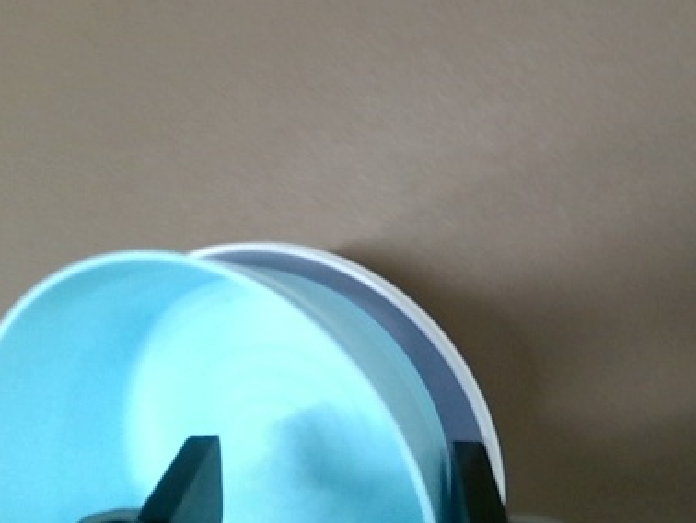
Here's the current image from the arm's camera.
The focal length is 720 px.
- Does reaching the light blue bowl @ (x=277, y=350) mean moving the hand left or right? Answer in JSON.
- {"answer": "left"}
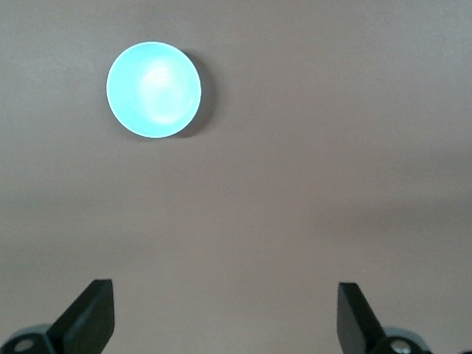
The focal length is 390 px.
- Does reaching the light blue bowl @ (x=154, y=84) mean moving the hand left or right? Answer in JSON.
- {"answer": "left"}
